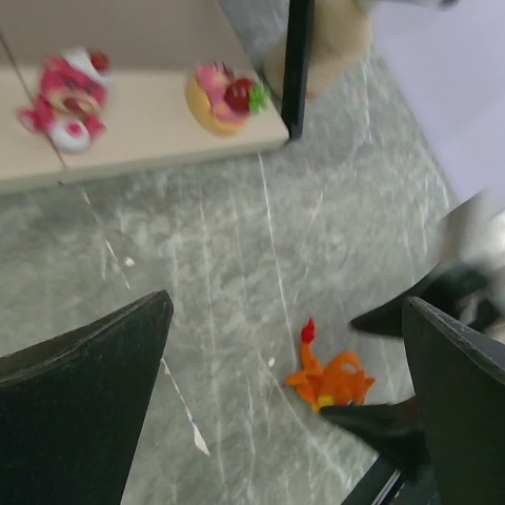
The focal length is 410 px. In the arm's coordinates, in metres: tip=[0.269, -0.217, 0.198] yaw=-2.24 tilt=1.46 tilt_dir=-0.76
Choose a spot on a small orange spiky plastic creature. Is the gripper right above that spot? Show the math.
Small orange spiky plastic creature: at (340, 383)
Spot straight below the gripper: (121, 390)
Error right in the image ≈ 0.151 m
Error up in the image ≈ 0.020 m
Image right, in the arm's axes = (cos(yaw), sin(yaw)) = (cos(-2.24), sin(-2.24)) = (-0.620, -0.784)
Image up, in the arm's axes = (-sin(yaw), cos(yaw)) = (0.784, -0.620)
Move = error right · image right + error up · image up = 0.151 · (-0.620, -0.784) + 0.020 · (0.784, -0.620) = (-0.078, -0.131) m
Target = tip + move = (0.269, -0.217) + (-0.078, -0.131) = (0.191, -0.348) m
Distance to move = √((-0.078)² + (-0.131)²) = 0.152 m
Lined up (within 0.02 m)? 0.152 ≥ 0.02, so no
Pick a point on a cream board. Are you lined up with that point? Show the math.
Cream board: at (156, 41)
Spot straight below the gripper: (121, 390)
Error right in the image ≈ -0.050 m (measured in the arm's xy plane; from this camera angle, the point appears right of the landing spot)
Error up in the image ≈ 0.288 m
Image right, in the arm's axes = (cos(yaw), sin(yaw)) = (cos(-2.24), sin(-2.24)) = (-0.620, -0.784)
Image up, in the arm's axes = (-sin(yaw), cos(yaw)) = (0.784, -0.620)
Move = error right · image right + error up · image up = -0.050 · (-0.620, -0.784) + 0.288 · (0.784, -0.620) = (0.257, -0.139) m
Target = tip + move = (0.269, -0.217) + (0.257, -0.139) = (0.526, -0.356) m
Distance to move = √(0.257² + (-0.139)²) = 0.292 m
Lined up (within 0.02 m)? 0.292 ≥ 0.02, so no
